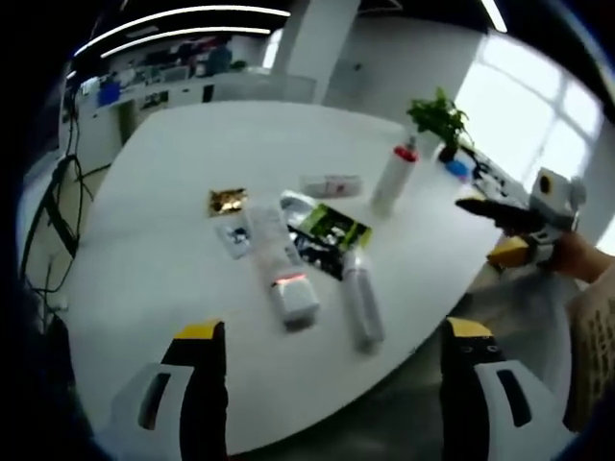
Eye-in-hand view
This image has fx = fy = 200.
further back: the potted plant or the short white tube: The potted plant.
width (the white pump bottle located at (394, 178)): 4 centimetres.
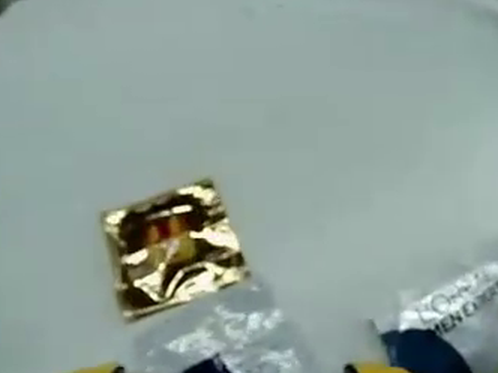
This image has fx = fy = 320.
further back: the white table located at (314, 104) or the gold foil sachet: The white table.
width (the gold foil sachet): 6 centimetres.
